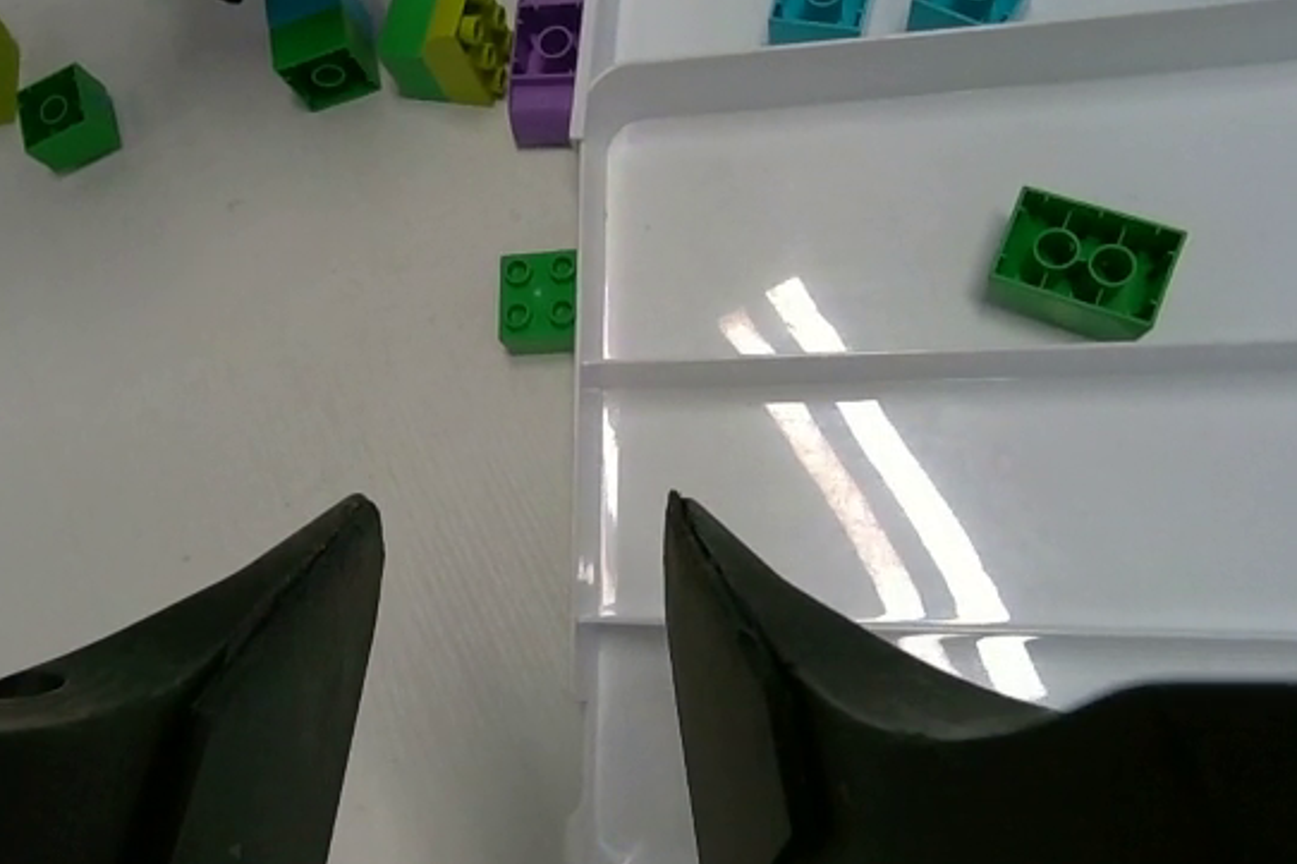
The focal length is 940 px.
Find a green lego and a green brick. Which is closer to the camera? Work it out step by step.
Green lego: pixel (1082, 269), depth: about 28.0 cm
Green brick: pixel (68, 120), depth: about 39.1 cm
Compare the depths: 28.0 < 39.1
Closer to the camera: green lego
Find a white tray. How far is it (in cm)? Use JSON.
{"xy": [1063, 515], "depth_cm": 28.5}
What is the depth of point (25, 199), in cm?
41.2
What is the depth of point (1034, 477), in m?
0.289
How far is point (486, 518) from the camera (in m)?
0.330
